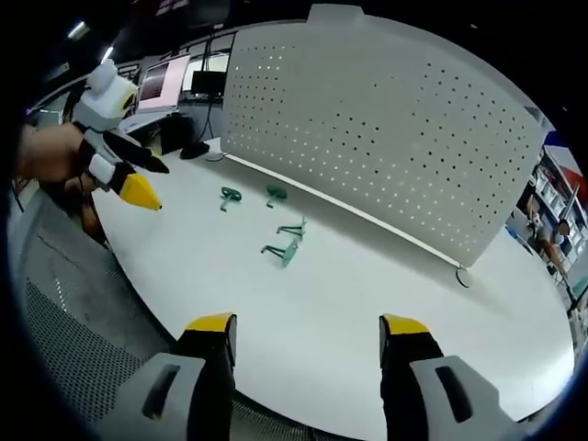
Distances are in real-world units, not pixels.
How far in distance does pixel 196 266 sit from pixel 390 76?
0.414 metres

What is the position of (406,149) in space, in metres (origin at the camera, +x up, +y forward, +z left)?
(0.131, 0.284, -0.175)

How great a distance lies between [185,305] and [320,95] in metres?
0.395

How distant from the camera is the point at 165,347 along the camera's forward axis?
0.132 meters

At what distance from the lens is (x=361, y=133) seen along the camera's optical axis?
30.9cm

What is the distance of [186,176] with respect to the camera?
38.1 cm

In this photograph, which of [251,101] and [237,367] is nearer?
[237,367]

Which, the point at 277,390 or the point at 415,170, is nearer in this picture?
the point at 277,390

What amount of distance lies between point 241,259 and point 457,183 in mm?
375

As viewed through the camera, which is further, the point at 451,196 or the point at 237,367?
the point at 451,196

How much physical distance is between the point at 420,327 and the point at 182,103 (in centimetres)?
301.8

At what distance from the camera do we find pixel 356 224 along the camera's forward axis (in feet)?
1.193

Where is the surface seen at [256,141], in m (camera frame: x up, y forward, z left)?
(0.199, 0.424, 0.115)

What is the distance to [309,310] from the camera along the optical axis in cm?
21.0

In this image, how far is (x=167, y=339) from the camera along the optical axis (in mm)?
140

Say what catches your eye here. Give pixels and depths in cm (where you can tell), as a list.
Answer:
- white perforated mounting plate (386, 129): 28.4 cm
- person (551, 234)
- hook (280, 252): 27.0 cm

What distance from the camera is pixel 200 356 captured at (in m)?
0.057

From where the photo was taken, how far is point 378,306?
23.0cm
